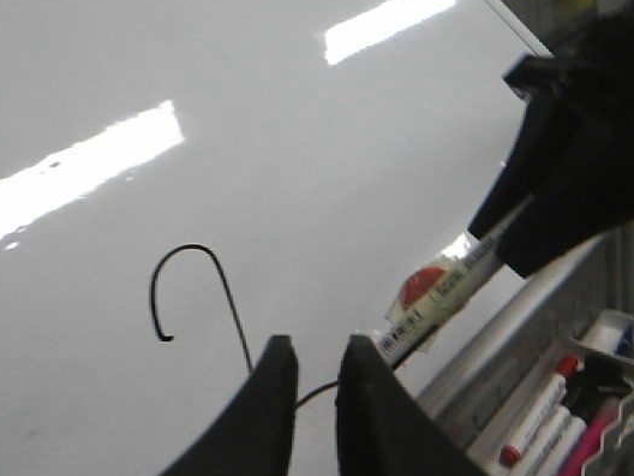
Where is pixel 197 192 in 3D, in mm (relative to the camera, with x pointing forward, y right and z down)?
(372, -76, -29)

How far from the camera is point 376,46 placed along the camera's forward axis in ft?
1.634

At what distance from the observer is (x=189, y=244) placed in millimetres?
355

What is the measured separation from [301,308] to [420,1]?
1.117 feet

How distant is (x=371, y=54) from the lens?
492mm

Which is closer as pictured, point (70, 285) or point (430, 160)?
point (70, 285)

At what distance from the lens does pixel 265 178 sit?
0.397 metres

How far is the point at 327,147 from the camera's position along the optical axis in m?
0.429

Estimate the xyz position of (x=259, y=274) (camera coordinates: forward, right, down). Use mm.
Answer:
(366, -35, 23)

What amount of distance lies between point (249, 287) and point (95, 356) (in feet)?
0.306

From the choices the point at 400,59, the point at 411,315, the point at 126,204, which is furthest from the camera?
the point at 400,59

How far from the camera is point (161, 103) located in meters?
0.388

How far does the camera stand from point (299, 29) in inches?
18.46

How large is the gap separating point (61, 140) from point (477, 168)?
1.036 ft

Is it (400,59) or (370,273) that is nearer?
(370,273)

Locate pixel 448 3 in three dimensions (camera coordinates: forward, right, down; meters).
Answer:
(0.566, 0.128, -0.229)

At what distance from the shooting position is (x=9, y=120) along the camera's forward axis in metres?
0.342

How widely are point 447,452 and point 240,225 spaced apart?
0.308 m

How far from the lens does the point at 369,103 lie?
1.528 ft

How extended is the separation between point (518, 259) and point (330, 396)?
0.151 meters

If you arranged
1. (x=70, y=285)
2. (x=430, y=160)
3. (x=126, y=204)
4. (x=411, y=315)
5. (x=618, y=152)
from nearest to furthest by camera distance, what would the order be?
(x=618, y=152), (x=411, y=315), (x=70, y=285), (x=126, y=204), (x=430, y=160)

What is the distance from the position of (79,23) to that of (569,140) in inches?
12.40

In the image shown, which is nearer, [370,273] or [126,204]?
[126,204]
